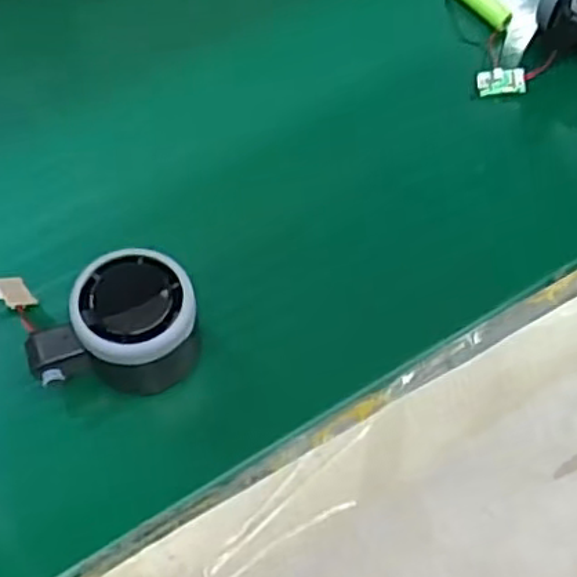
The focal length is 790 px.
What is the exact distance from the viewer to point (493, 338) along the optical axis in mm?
418

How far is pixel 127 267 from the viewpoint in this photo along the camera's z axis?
1.269 ft

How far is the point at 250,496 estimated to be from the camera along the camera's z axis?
0.369 meters

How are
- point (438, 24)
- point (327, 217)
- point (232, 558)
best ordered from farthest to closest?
point (438, 24)
point (327, 217)
point (232, 558)

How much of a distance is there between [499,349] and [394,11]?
0.904ft

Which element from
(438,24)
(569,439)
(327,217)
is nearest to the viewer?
(569,439)

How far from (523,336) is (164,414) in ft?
0.663

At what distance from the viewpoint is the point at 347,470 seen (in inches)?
14.75

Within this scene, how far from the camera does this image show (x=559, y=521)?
0.364 metres

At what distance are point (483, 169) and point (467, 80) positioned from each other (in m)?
0.065

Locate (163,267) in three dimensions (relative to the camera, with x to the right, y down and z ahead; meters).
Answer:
(-0.060, -0.010, 0.386)

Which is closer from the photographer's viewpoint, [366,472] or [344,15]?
[366,472]

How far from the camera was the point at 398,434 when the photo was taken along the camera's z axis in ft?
1.259

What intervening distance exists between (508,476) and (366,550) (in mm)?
79

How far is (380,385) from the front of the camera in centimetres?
40.5

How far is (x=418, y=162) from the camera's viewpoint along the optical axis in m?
0.509

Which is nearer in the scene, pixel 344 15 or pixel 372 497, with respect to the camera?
pixel 372 497

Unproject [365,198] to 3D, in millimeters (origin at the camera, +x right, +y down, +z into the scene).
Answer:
(48, -57, 504)

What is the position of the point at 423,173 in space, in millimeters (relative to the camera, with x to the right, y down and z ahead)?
(86, -73, 509)

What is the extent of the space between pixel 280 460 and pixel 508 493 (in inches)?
4.35

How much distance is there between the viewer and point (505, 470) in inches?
14.84
